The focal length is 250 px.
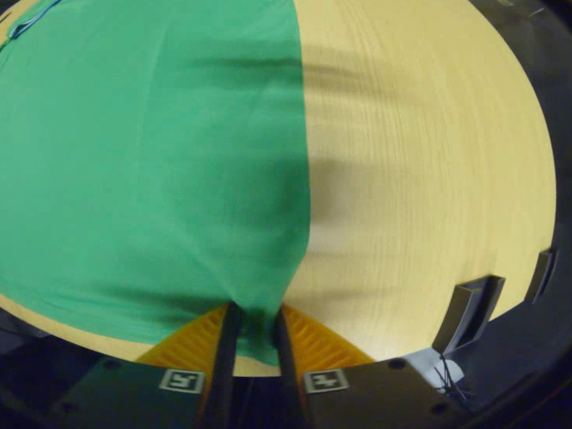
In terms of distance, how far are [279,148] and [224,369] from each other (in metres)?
0.122

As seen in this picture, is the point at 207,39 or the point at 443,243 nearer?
the point at 207,39

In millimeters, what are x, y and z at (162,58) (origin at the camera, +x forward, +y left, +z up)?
(115, 76, 114)

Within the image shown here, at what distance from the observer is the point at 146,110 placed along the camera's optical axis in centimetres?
11.7

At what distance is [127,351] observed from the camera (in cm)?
12.9

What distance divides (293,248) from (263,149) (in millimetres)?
63

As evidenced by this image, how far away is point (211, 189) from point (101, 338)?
0.522ft

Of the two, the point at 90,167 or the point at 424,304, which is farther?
the point at 424,304

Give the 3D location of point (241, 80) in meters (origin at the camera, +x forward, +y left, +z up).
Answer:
(0.124, 0.023, 0.088)

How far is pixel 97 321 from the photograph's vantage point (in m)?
0.123

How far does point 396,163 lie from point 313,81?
0.249 feet

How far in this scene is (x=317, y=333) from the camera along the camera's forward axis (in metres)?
0.108

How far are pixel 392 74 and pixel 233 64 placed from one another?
10.9cm

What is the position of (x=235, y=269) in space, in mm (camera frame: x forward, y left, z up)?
(132, 27, -35)

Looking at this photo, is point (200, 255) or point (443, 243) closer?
point (200, 255)

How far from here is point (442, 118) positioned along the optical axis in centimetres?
14.3

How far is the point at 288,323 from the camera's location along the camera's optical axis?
4.65 inches

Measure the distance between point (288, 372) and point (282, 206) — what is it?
0.303 ft

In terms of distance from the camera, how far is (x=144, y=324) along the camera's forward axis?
127 mm

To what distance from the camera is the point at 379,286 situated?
0.146 m

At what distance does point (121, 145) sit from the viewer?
11.7cm
